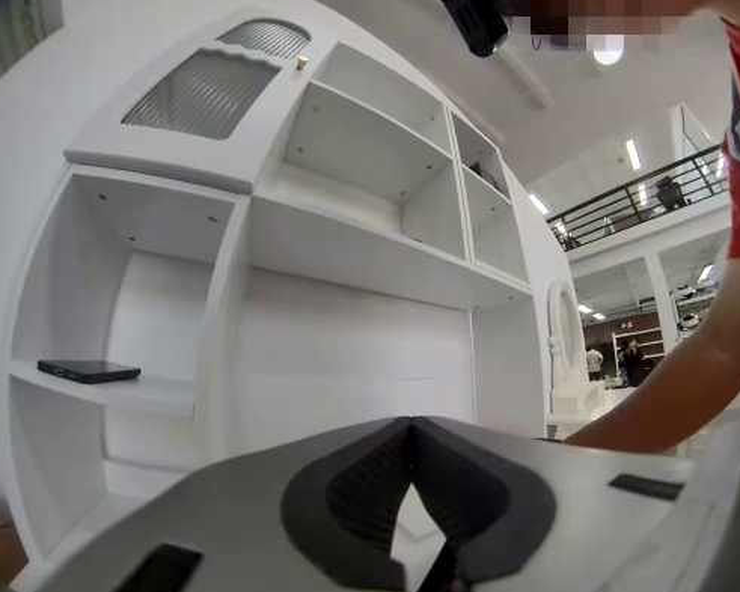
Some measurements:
Input: What is the distance between the camera and the surface at (309, 408)? Reply in plain English.
Output: The camera is separated from the surface at (309, 408) by 0.440 meters.
Input: How far away from the viewer does the surface at (344, 324) sit? Reply in plain English.
Output: Along the camera's viewing axis, the surface at (344, 324) is 0.524 meters out.
Input: How far into the scene is the surface at (321, 107), counting from the camera? Reply in plain English.
Output: Relative to the camera, the surface at (321, 107) sits at a depth of 0.403 meters.
Input: Looking from the camera, how much further away is the surface at (547, 323) than the surface at (335, 392)? Reply in plain English.
Output: The offset in depth of the surface at (547, 323) relative to the surface at (335, 392) is 0.587 meters.
Input: depth of the surface at (577, 198)
Reply in plain English.
Output: The distance between the lens and the surface at (577, 198) is 3.309 meters.
Input: Report the depth value at the surface at (577, 183). Reply in plain English.
Output: From the lens, the surface at (577, 183) is about 3.160 meters away.
